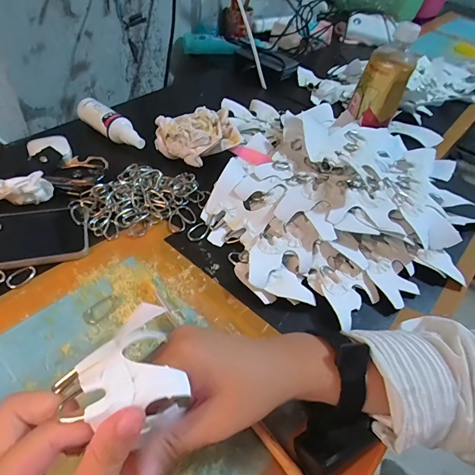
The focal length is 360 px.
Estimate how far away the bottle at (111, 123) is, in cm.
54.6
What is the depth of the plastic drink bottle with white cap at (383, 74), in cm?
52.3
